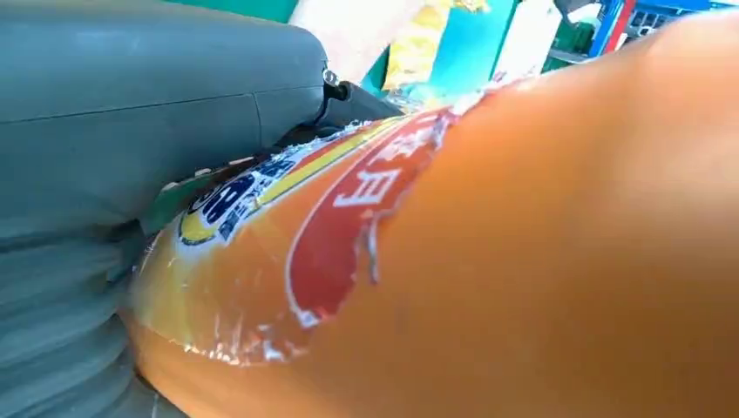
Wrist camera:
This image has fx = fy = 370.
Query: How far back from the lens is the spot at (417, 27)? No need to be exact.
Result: The distance from the camera to the spot at (417, 27) comes out to 45 cm.
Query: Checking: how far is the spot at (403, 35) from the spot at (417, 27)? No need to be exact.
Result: Straight-line distance, the spot at (403, 35) to the spot at (417, 27): 3 cm.
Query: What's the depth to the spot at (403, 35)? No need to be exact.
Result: The range from the camera to the spot at (403, 35) is 43 cm.
